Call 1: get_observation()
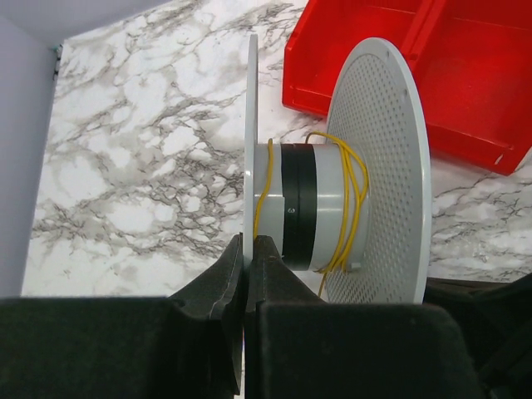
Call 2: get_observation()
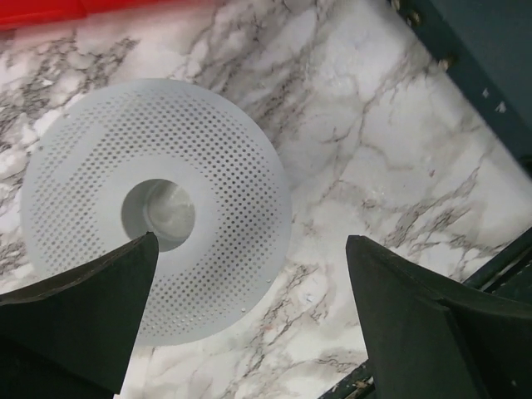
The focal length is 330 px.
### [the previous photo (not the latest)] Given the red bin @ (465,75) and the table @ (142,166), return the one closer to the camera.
the red bin

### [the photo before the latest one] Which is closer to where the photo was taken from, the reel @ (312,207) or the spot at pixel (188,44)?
the reel @ (312,207)

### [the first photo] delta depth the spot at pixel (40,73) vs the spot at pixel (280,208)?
17.1 in

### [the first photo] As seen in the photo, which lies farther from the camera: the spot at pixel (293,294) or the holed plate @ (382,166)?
the holed plate @ (382,166)

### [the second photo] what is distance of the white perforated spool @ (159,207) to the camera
12.0 in

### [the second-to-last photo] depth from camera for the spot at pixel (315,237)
6.9 in

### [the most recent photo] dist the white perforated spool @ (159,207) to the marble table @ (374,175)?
8.2 in

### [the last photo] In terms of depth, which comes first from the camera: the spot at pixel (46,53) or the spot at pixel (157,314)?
the spot at pixel (157,314)

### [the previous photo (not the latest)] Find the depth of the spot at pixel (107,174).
19.1 in

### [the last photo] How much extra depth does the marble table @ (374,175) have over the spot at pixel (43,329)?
9.5 in

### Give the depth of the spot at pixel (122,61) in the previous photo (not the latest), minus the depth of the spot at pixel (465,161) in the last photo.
8.6 in

